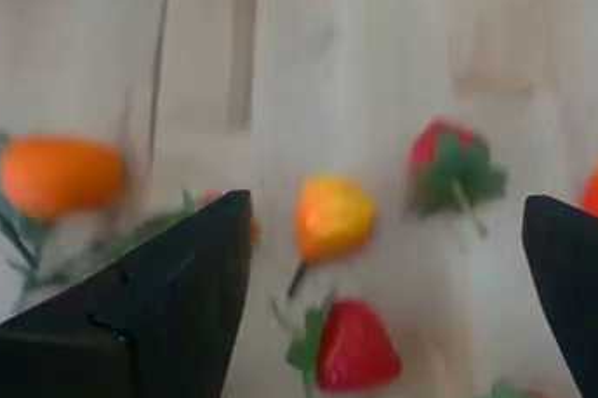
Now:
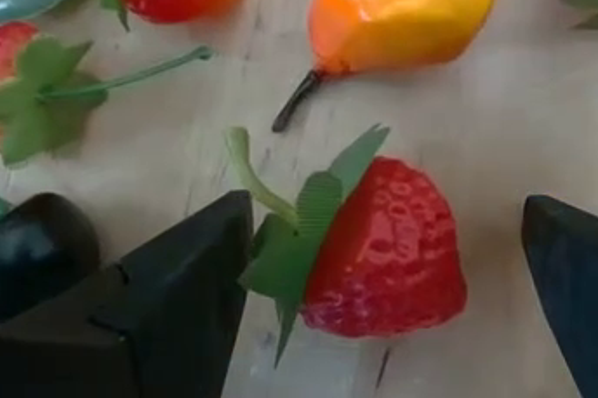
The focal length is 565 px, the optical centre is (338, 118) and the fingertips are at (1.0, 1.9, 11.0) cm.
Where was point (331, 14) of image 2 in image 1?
[304, 236]
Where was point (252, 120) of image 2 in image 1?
[275, 295]
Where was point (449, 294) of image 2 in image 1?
[391, 364]
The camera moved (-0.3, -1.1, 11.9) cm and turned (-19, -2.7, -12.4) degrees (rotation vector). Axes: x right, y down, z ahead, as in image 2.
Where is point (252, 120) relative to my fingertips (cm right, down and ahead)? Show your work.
In image 1: (275, 295)
Lens distortion: small
Corrected for the turn = (275, 295) rotated by (19, 2.7, 12.4) degrees = (289, 89)
Parallax in x = 289 − 252 = 37 px
Pixels from centre = 289 − 338 = -49 px
Depth = (focal length × move right − pixels from centre × move ahead) / parallax = (565 × (-0.3) − (-49) × 11.9) / 37 = (-169.5 − (-583.1)) / 37 = 413.6 / 37 = 11.2 cm
Right of the camera = (x − centre x) × depth / focal length = (252 − 338) × 11.2 / 565 = -1.7 cm
Down from the camera = (y − centre y) × depth / focal length = (120 − 118) × 11.2 / 565 = 0.0 cm
Offset = (right, down, depth) − fingertips = (-1.7, 0.0, 11.2) − (1.0, 1.9, 11.0) = (-2.7, -1.9, 0.2) cm
Between the fingers? maybe
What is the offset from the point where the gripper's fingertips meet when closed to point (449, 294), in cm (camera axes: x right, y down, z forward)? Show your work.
In image 1: (391, 364)
Lens distortion: small
Corrected for the turn = (391, 364) rotated by (19, 2.7, 12.4) degrees = (382, 172)
Parallax in y = 172 − 294 = -122 px
Pixels from centre = 172 − 118 = 54 px
Depth = (focal length × move down − pixels from centre × move ahead) / parallax = (565 × (-1.1) − 54 × 11.9) / (-122) = (-621.5 − 642.6) / (-122) = -1264.1 / (-122) = 10.4 cm
Right of the camera = (x − centre x) × depth / focal length = (449 − 338) × 10.4 / 565 = 2.0 cm
Down from the camera = (y − centre y) × depth / focal length = (294 − 118) × 10.4 / 565 = 3.2 cm
Offset = (right, down, depth) − fingertips = (2.0, 3.2, 10.4) − (1.0, 1.9, 11.0) = (1.0, 1.3, -0.6) cm
Between the fingers? maybe
